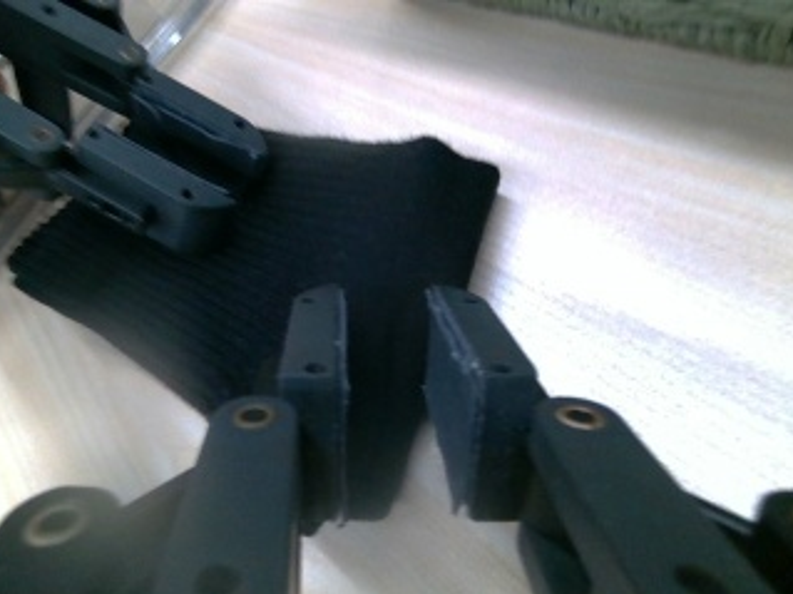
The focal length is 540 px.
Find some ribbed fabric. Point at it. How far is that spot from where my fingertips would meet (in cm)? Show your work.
Where the fingertips would meet: at (379, 328), depth: about 11.2 cm
Ribbed fabric: at (361, 217), depth: about 12.6 cm
Ahead = object depth - fingertip depth = 12.6 - 11.2 = 1.4 cm
Right of the fingertips: about -0.3 cm
Down from the fingertips: about -2.5 cm
Total distance = sqrt(ahead^2 + right^2 + down^2) = sqrt(1.4^2 + (-0.3)^2 + (-2.5)^2) = 2.9 cm
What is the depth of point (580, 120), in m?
0.133
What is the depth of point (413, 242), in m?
0.110
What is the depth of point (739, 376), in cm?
9.9
